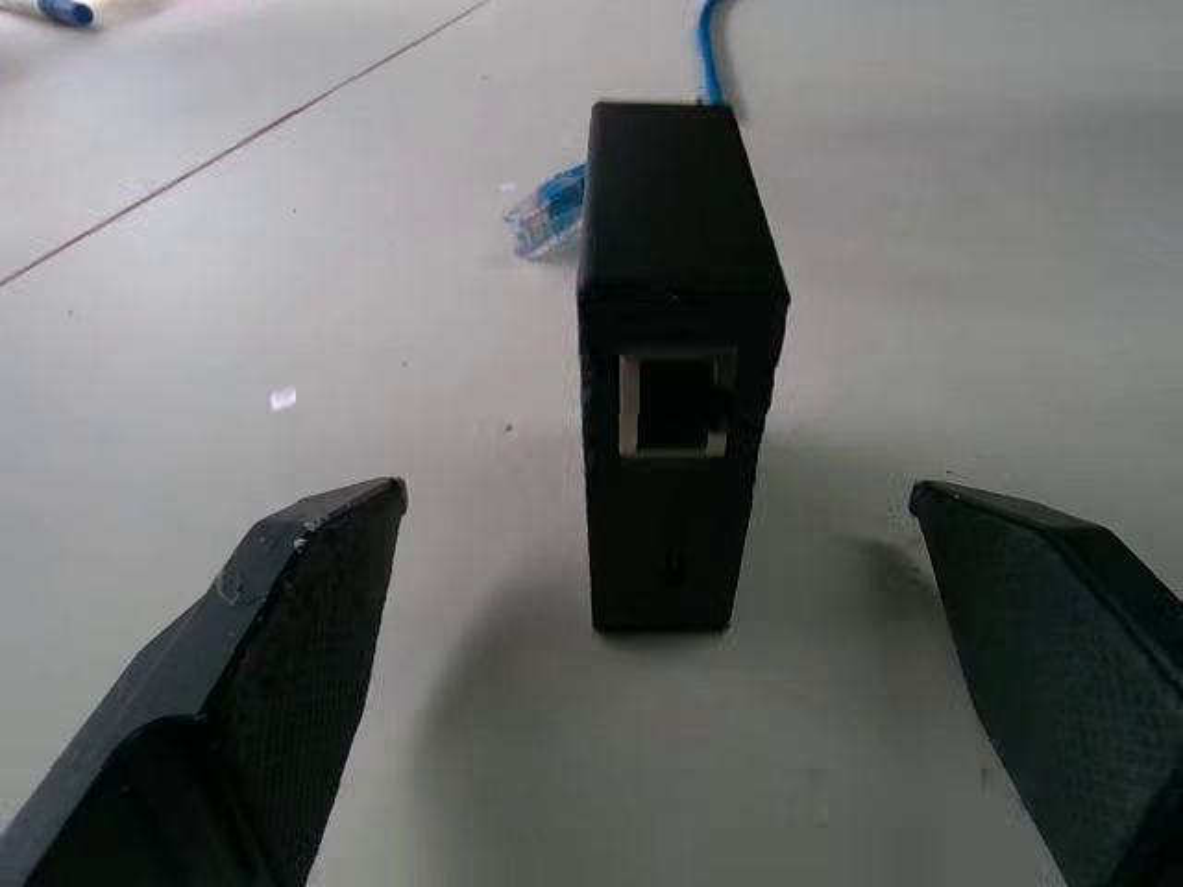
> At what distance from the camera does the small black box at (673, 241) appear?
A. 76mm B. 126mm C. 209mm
A
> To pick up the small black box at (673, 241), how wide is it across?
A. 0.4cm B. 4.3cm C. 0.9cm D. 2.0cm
D
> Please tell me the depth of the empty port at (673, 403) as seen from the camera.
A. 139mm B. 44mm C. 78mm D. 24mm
C
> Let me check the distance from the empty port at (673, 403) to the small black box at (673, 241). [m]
0.017m.
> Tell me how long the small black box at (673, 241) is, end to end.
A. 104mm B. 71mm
B
